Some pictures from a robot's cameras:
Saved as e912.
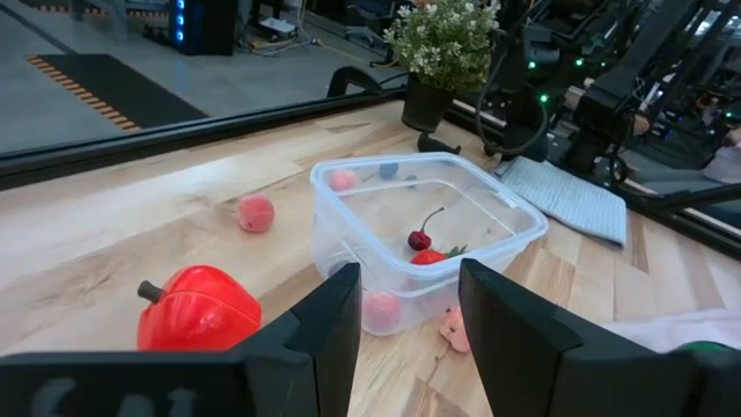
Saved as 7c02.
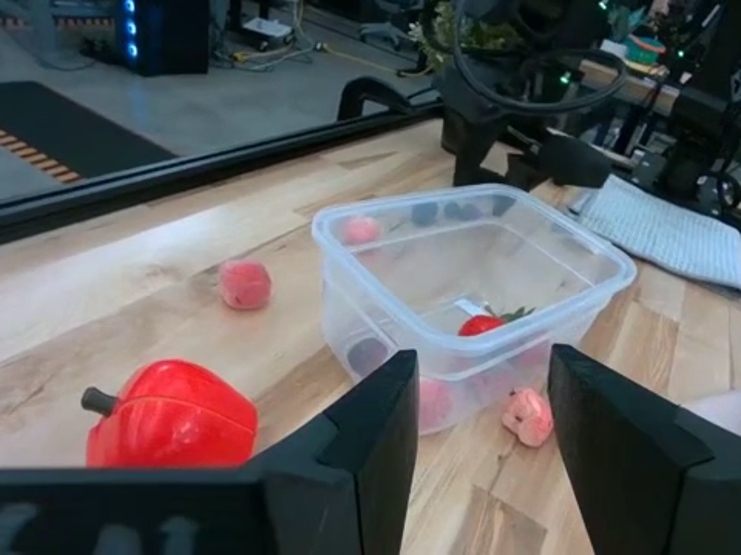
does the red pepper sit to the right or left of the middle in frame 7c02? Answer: left
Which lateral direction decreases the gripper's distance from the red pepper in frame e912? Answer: left
